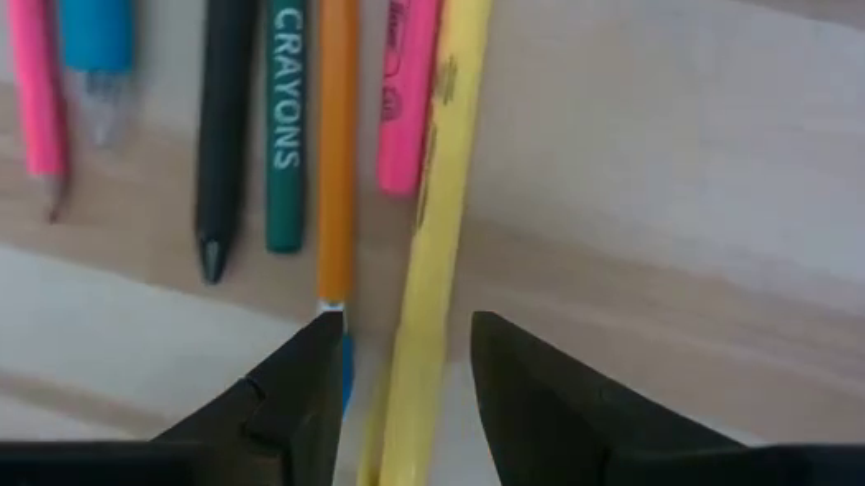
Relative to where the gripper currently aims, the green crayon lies 2.5 cm to the left and 4.5 cm up.
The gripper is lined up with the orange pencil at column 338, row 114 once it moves 1.4 cm to the left and 4.1 cm up.
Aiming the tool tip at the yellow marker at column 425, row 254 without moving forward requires 0.4 cm to the right and 1.2 cm up.
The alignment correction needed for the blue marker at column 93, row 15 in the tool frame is 6.2 cm to the left and 6.0 cm up.
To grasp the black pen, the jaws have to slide left.
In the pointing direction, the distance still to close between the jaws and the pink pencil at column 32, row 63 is 2.4 cm.
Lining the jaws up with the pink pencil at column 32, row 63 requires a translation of 8.0 cm to the left and 5.1 cm up.
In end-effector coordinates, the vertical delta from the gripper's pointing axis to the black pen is 4.3 cm up.
